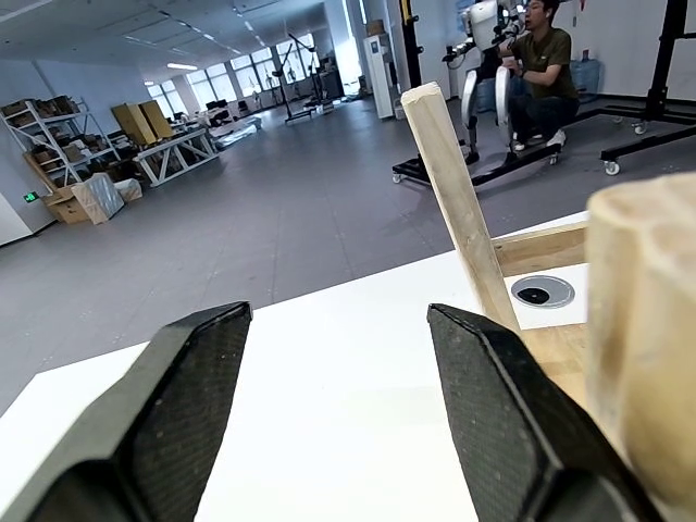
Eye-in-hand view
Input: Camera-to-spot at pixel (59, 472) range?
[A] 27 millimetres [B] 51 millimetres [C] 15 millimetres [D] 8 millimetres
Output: [B]
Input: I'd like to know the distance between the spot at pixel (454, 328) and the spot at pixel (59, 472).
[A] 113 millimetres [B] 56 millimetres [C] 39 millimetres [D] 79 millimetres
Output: [D]
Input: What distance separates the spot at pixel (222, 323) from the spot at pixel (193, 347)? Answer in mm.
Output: 13 millimetres
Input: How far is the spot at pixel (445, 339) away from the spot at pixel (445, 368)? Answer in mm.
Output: 8 millimetres
